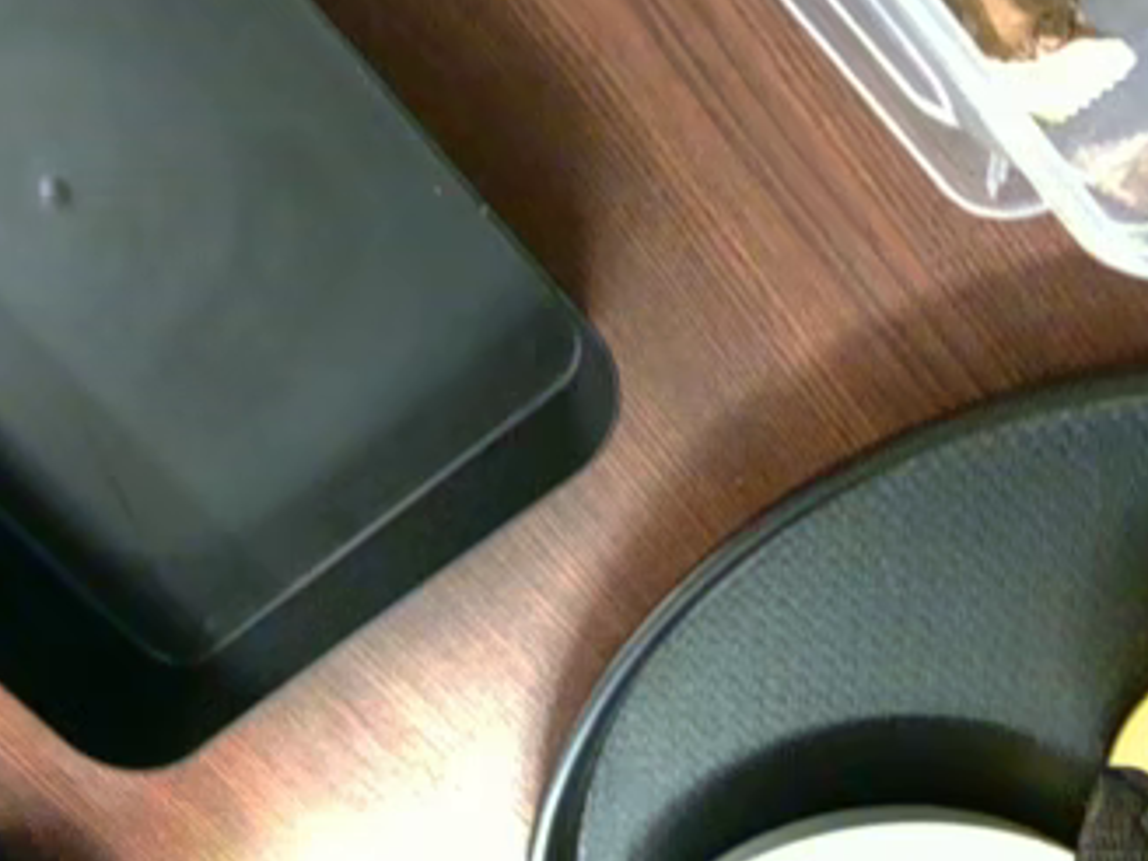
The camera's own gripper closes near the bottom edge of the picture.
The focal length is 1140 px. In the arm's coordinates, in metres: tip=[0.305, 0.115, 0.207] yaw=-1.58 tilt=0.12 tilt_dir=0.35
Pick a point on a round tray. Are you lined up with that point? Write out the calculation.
Round tray: pixel (904, 656)
Going straight down, the gripper lands at: (570, 295)
Offset right in the picture ≈ 0.100 m
Offset up in the picture ≈ -0.109 m
Picture right, in the arm's axes = (cos(yaw), sin(yaw)) = (cos(-1.58), sin(-1.58)) = (-0.009, -1.000)
Picture up, in the arm's axes = (-sin(yaw), cos(yaw)) = (1.000, -0.009)
Move = offset right × picture right + offset up × picture up = 0.100 × (-0.009, -1.000) + (-0.109) × (1.000, -0.009) = (-0.110, -0.099) m
Target = tip + move = (0.305, 0.115) + (-0.110, -0.099) = (0.195, 0.016) m
Distance to move = √((-0.110)² + (-0.099)²) = 0.148 m
Lined up (within 0.02 m)? 0.148 ≥ 0.02, so no
